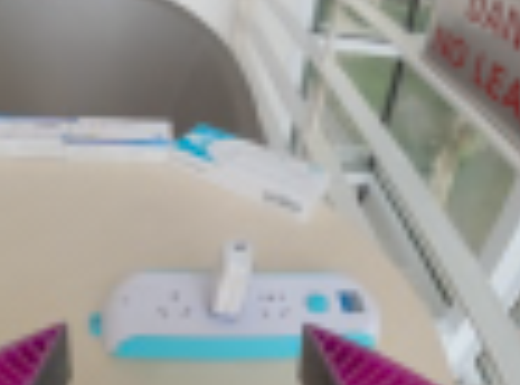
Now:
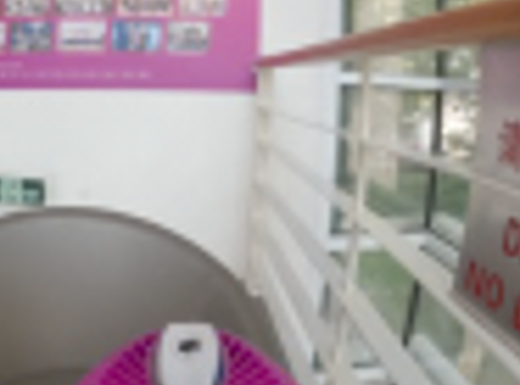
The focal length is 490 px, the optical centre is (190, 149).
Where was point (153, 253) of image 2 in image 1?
[146, 16]
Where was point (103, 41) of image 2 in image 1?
out of view
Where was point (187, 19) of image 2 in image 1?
out of view
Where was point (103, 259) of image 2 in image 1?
[99, 22]
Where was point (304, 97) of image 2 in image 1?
out of view
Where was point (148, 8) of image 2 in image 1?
out of view
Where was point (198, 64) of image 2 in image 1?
out of view
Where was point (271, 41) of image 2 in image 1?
out of view
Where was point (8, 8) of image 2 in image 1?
out of view
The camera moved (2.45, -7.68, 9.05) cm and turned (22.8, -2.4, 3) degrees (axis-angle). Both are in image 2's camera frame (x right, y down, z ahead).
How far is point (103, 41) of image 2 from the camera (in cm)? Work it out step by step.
Same point in image 1: out of view, so can't triangulate
Estimated depth ≈ 210.3 cm
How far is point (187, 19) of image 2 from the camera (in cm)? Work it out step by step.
Same point in image 1: out of view, so can't triangulate
Estimated depth ≈ 209.3 cm
